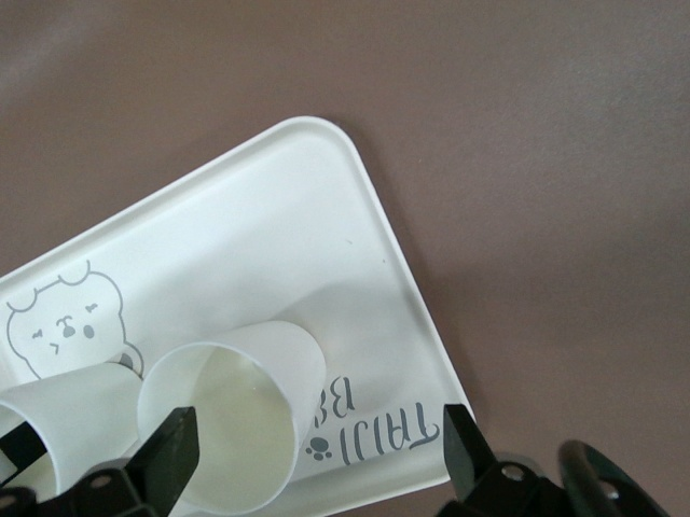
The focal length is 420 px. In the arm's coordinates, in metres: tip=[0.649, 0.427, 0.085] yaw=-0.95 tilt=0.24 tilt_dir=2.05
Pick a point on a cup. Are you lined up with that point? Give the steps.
Cup: at (252, 381)
Going straight down, the gripper lands at: (362, 350)
Gap right in the picture ≈ -0.065 m
Gap up in the picture ≈ -0.020 m
Picture right, in the arm's axes = (cos(yaw), sin(yaw)) = (cos(-0.95), sin(-0.95)) = (0.582, -0.813)
Picture up, in the arm's axes = (-sin(yaw), cos(yaw)) = (0.813, 0.582)
Move = gap right × picture right + gap up × picture up = -0.065 × (0.582, -0.813) + (-0.020) × (0.813, 0.582) = (-0.054, 0.041) m
New position = tip + move = (0.649, 0.427) + (-0.054, 0.041) = (0.595, 0.468) m
Length of the move = √((-0.054)² + 0.041²) = 0.068 m
Lined up (within 0.02 m)? 0.068 ≥ 0.02, so no
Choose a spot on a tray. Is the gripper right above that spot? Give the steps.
Tray: at (276, 232)
Going straight down, the gripper lands at: (362, 350)
Gap right in the picture ≈ -0.050 m
Gap up in the picture ≈ 0.069 m
Picture right, in the arm's axes = (cos(yaw), sin(yaw)) = (cos(-0.95), sin(-0.95)) = (0.582, -0.813)
Picture up, in the arm's axes = (-sin(yaw), cos(yaw)) = (0.813, 0.582)
Move = gap right × picture right + gap up × picture up = -0.050 × (0.582, -0.813) + 0.069 × (0.813, 0.582) = (0.027, 0.081) m
New position = tip + move = (0.649, 0.427) + (0.027, 0.081) = (0.676, 0.508) m
Length of the move = √(0.027² + 0.081²) = 0.085 m
Lined up (within 0.02 m)? 0.085 ≥ 0.02, so no
